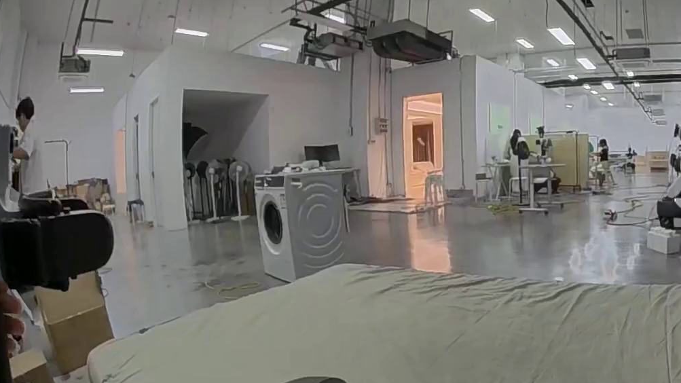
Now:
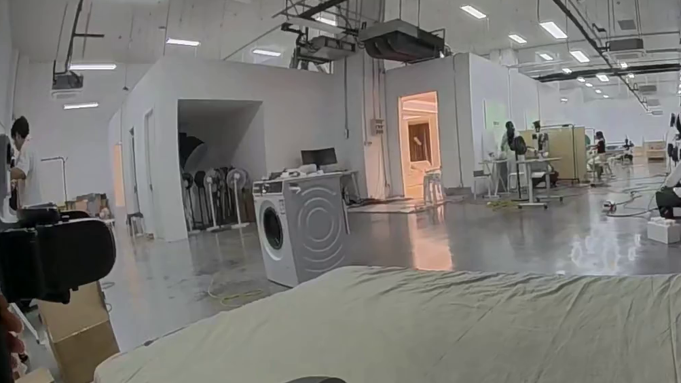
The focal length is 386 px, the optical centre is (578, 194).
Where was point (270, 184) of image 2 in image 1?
[272, 178]
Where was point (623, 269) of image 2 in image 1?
[622, 277]
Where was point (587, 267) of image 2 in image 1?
[585, 275]
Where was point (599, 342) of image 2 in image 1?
[594, 350]
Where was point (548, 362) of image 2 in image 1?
[543, 369]
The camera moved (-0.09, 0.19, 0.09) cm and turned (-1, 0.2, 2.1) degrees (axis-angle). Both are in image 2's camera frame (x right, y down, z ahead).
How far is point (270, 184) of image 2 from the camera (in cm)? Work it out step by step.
In image 1: (272, 178)
Lens distortion: too large to triangulate
Depth by eye ≈ 229.0 cm
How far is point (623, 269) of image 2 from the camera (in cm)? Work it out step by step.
In image 1: (622, 277)
Lens distortion: small
Corrected for the turn = (622, 277) rotated by (1, -0.2, -2.1) degrees = (623, 268)
Shift in y = 268 − 269 = -1 px, too small to triangulate
Depth by eye ≈ 268.5 cm
